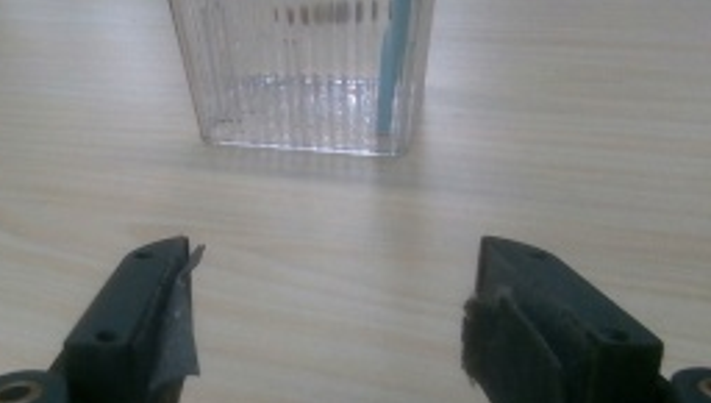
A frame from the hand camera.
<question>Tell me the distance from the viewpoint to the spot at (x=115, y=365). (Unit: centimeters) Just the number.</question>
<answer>6.5</answer>
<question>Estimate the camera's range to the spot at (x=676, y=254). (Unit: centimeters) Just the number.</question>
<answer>22.0</answer>
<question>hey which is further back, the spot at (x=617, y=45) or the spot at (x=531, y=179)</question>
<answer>spot at (x=617, y=45)</answer>
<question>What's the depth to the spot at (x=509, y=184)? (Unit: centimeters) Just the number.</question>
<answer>25.6</answer>
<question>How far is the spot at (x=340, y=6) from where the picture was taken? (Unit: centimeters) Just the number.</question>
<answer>23.7</answer>
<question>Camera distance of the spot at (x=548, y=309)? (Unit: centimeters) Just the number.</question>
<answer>8.0</answer>
